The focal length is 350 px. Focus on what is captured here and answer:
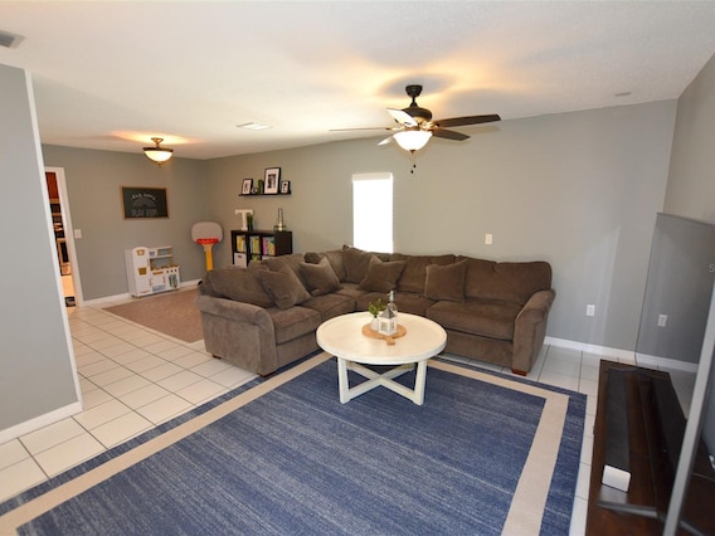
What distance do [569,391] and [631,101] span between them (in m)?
2.66

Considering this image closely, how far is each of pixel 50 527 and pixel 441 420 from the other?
2.32 m

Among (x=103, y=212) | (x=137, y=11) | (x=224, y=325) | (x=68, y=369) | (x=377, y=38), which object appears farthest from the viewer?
(x=103, y=212)

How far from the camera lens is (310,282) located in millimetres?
4146

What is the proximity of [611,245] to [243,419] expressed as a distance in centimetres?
378

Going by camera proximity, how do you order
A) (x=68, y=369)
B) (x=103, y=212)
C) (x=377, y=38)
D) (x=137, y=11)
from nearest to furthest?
(x=137, y=11), (x=377, y=38), (x=68, y=369), (x=103, y=212)

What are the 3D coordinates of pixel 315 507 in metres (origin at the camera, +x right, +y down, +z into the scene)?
(-0.22, 1.27, 1.84)

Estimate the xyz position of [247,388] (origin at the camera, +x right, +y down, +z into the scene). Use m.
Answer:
(-0.97, 1.05, 3.04)

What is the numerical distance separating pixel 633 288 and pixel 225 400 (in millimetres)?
3971

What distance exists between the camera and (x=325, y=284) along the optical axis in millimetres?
4177

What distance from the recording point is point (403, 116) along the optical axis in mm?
2454

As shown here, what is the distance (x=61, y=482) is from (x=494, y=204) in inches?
172

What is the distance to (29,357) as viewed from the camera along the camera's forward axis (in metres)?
2.45

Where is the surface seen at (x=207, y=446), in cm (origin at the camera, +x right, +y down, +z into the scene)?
(-100, 119, 231)

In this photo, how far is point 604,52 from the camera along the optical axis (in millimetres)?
2176

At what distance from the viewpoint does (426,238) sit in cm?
459

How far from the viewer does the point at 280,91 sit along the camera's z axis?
2842mm

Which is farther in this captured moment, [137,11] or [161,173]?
[161,173]

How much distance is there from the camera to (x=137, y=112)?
345cm

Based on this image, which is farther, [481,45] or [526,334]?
[526,334]

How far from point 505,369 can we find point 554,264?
51.8 inches

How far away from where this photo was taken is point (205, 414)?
8.71ft

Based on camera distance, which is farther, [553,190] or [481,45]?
[553,190]
